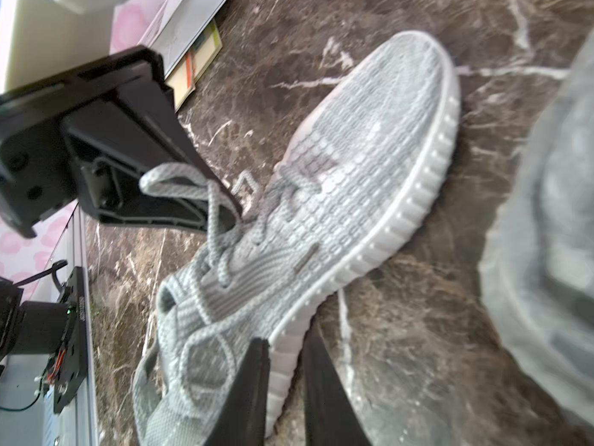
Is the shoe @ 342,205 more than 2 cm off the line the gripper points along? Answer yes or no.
Yes
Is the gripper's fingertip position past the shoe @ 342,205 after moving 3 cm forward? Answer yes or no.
No
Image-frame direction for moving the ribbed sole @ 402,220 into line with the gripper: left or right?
Left
